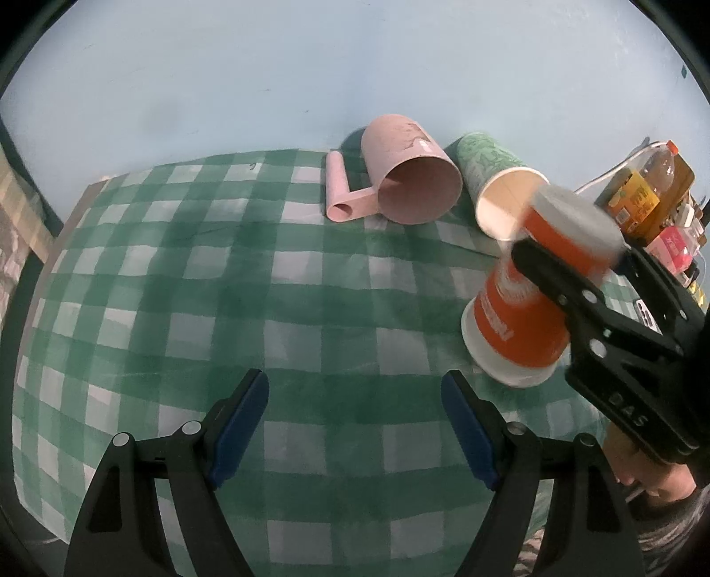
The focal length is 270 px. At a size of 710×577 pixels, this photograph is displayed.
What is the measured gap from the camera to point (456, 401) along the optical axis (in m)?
0.095

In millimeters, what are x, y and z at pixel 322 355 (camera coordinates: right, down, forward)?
(-19, 34, 161)

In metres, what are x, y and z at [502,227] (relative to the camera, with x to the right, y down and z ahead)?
(0.159, -0.077, 0.253)

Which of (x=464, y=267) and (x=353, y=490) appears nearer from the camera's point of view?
(x=353, y=490)

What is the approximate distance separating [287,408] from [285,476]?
0.040 m

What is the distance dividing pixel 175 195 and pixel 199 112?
0.316 ft

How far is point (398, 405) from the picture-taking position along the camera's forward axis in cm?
15.3

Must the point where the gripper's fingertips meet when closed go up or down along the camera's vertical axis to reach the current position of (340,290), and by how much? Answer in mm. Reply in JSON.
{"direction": "up", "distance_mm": 40}

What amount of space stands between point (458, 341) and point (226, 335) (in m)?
0.155

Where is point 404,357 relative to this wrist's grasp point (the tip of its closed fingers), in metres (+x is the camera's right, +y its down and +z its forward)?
(0.033, 0.002, 0.039)

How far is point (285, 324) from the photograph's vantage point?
0.167 meters

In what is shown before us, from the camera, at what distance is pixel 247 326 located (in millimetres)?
162

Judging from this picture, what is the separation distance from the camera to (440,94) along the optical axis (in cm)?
22.7

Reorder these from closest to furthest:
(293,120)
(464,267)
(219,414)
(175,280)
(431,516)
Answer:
1. (219,414)
2. (431,516)
3. (175,280)
4. (464,267)
5. (293,120)

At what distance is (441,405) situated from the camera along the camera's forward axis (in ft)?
0.513

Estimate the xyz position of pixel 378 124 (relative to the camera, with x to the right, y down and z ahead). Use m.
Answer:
(0.023, -0.163, 0.216)

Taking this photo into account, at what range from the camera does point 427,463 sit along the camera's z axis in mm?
136

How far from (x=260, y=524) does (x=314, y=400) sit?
0.084m

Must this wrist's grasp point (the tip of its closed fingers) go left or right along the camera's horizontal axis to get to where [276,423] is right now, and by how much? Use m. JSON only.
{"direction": "left", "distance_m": 0.043}

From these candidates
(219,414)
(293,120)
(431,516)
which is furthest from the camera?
(293,120)

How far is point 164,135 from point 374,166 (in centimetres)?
24.1

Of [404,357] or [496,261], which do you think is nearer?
[404,357]

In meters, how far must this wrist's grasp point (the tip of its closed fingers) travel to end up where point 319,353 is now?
0.037

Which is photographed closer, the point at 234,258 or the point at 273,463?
the point at 273,463

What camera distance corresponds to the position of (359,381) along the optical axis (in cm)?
15.7

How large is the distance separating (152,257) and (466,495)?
0.283 metres

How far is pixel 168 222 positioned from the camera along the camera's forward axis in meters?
0.193
